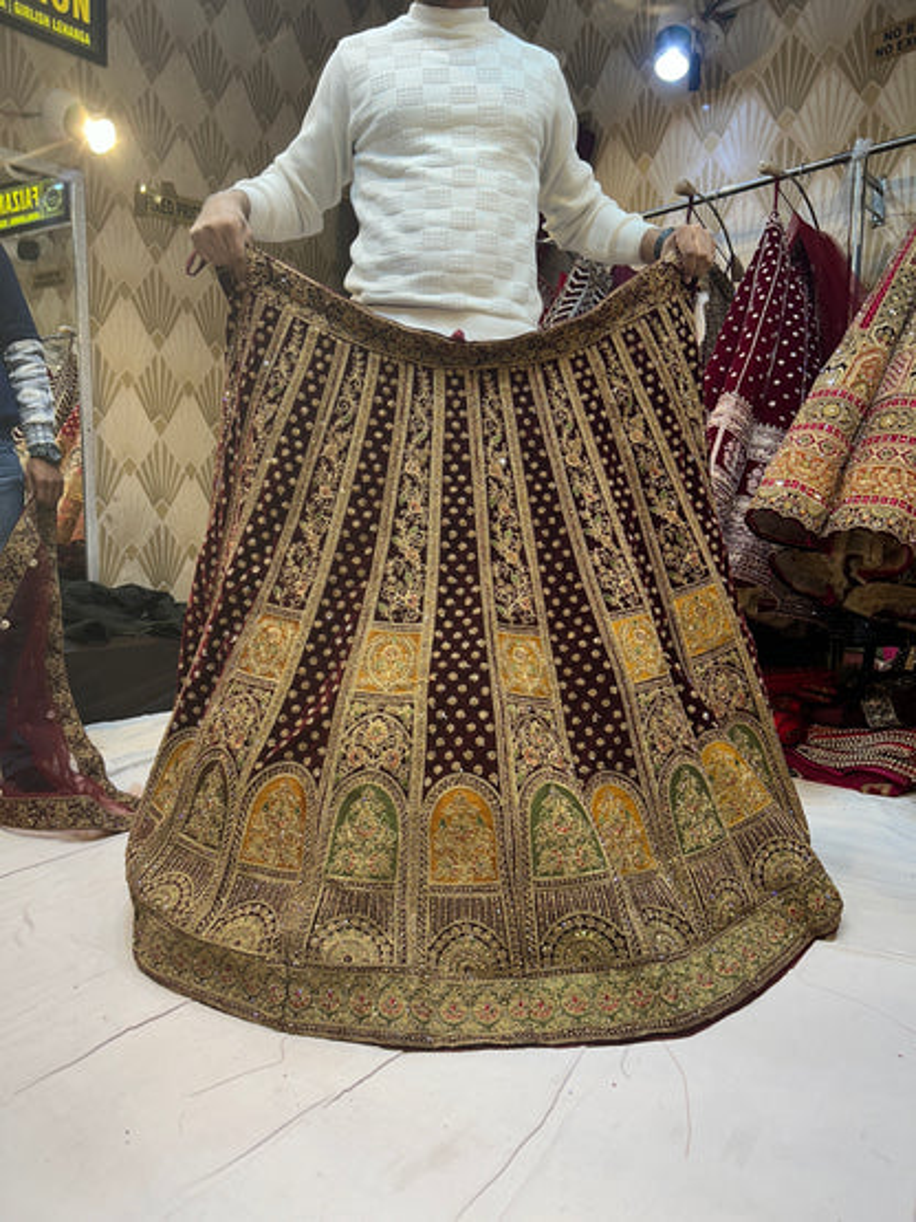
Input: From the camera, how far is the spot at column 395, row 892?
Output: 1.74 m
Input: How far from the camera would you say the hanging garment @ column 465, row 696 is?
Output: 1.81 m
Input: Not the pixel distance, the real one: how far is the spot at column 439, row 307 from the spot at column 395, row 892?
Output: 0.89 m
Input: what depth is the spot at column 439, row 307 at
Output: 2.01 m
